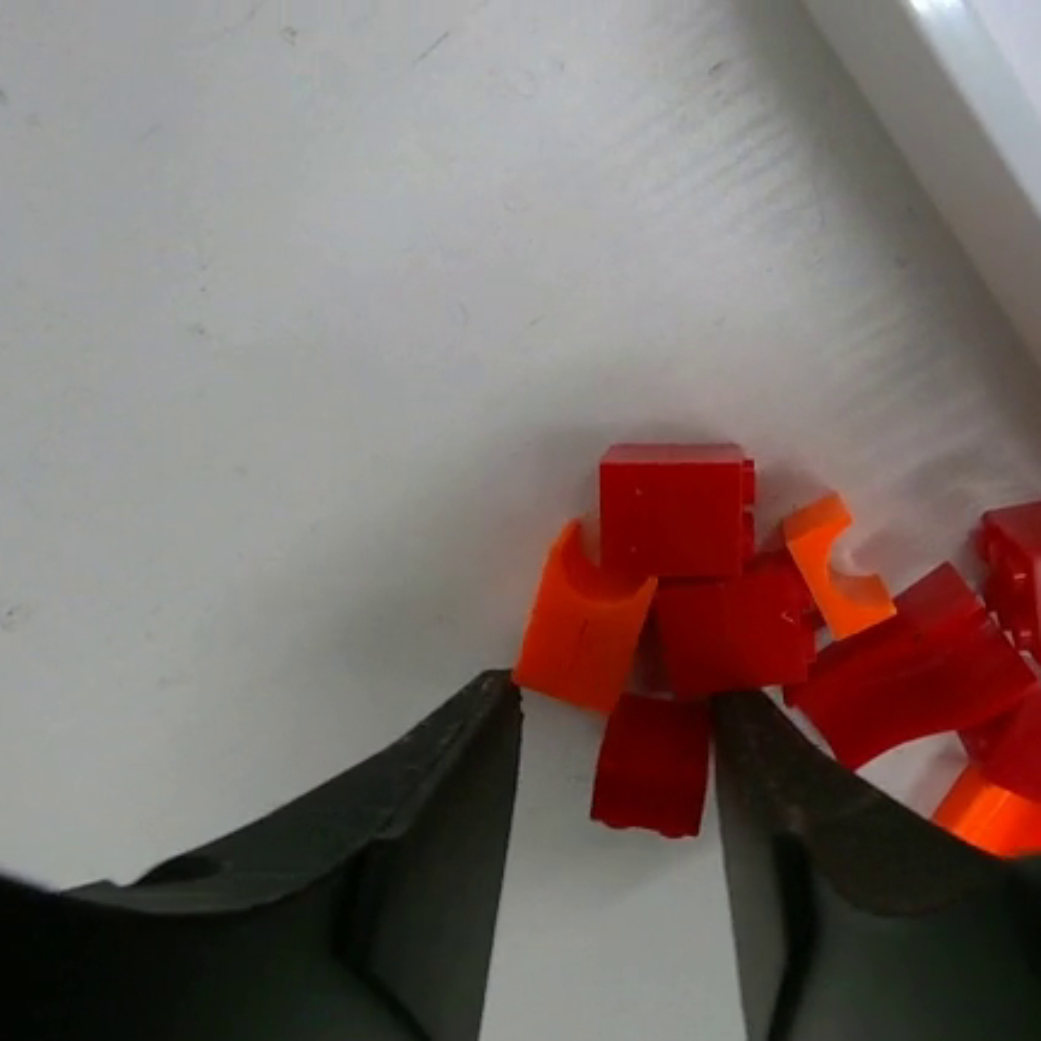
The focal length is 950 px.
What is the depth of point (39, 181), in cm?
13.8
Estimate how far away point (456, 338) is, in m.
0.14
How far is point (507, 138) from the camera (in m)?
0.13
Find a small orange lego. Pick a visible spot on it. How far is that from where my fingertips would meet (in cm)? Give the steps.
Where the fingertips would meet: pixel (608, 692), depth ≈ 14.9 cm
Small orange lego: pixel (856, 601), depth ≈ 13.4 cm
Forward = object depth - fingertip depth = 13.4 - 14.9 = -1.5 cm
Right of the fingertips ≈ 3.6 cm
Down from the fingertips ≈ -1.5 cm
Straight-line distance = √(forward² + right² + down²) = √((-1.5)² + 3.6² + (-1.5)²) = 4.2 cm
